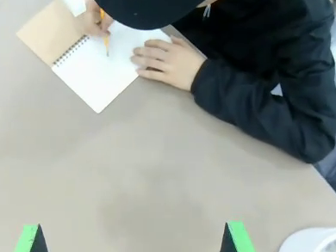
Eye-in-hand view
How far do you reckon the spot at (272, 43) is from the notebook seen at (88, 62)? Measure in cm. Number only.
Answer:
35.1
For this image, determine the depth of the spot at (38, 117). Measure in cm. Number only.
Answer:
56.8
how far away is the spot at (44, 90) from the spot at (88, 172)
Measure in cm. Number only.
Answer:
18.8
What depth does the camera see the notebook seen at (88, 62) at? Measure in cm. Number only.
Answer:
59.7
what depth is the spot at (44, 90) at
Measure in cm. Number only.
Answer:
58.2
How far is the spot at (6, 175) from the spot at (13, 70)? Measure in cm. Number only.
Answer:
21.9
